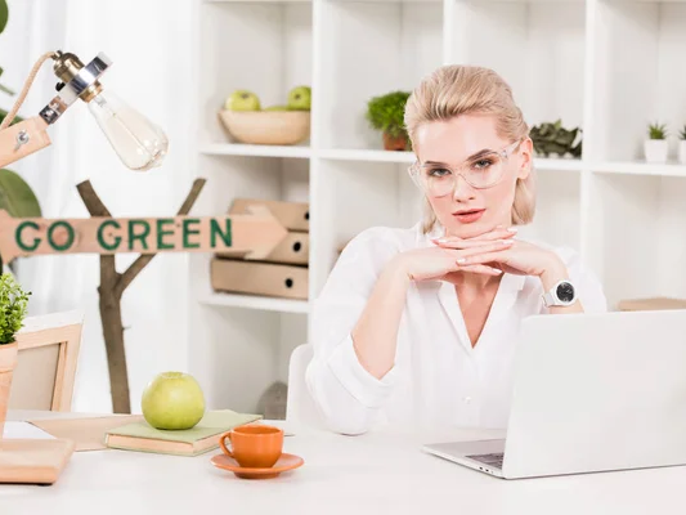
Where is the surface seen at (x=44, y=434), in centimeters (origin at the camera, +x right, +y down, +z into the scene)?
(-47, 28, 194)

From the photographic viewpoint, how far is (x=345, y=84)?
3.78m

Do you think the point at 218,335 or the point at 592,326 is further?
the point at 218,335

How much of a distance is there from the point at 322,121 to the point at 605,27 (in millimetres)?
912

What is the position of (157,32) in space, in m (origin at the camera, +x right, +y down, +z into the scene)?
(-0.66, -0.79, 4.35)

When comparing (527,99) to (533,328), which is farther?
(527,99)

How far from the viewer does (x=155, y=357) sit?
449 cm

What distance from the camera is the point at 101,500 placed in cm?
160

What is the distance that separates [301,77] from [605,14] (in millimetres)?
1238

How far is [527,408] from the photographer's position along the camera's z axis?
169 cm

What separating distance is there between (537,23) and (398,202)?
0.73m

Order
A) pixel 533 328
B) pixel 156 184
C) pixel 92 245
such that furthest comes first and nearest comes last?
1. pixel 156 184
2. pixel 92 245
3. pixel 533 328

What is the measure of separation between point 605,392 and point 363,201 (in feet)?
7.24

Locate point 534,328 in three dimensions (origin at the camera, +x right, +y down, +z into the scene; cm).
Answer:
(26, 10, 166)

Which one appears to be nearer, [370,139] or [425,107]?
[425,107]

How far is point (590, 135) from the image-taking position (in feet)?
10.8

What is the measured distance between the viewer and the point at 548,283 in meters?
2.22

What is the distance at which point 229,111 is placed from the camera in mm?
3882

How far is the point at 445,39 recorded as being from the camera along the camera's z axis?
11.3 ft

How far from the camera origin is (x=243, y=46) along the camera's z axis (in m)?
4.03

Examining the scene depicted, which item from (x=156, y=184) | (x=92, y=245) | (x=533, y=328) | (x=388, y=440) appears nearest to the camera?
(x=533, y=328)

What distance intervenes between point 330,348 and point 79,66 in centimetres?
71

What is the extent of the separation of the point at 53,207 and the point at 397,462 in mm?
2940
